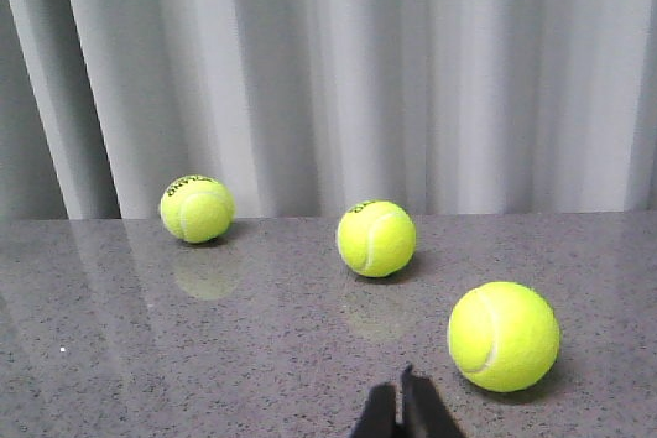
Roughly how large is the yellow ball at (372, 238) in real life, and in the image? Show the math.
Actual size ~ 6.8 cm
Edge pixels: (337, 238), (416, 238)
Size in the image = 416 - 337 = 79 px
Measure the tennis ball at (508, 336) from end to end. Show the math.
Actual size ~ 6.6 cm
Edge pixels: (448, 336), (559, 336)
Size in the image = 559 - 448 = 111 px
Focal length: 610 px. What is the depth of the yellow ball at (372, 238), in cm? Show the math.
Distance = focal length * actual size / size in the image = 610 * 6.8 / 79 = 52.5 cm
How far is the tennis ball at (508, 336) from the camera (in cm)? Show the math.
Distance = focal length * actual size / size in the image = 610 * 6.6 / 111 = 36.3 cm
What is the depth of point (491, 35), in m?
0.60
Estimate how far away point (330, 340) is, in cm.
44.5
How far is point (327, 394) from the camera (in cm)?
38.5
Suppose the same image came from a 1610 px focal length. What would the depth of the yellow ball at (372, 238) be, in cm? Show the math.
Distance = focal length * actual size / size in the image = 1610 * 6.8 / 79 = 138.6 cm
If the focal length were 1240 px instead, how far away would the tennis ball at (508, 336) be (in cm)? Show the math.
Distance = focal length * actual size / size in the image = 1240 * 6.6 / 111 = 73.7 cm
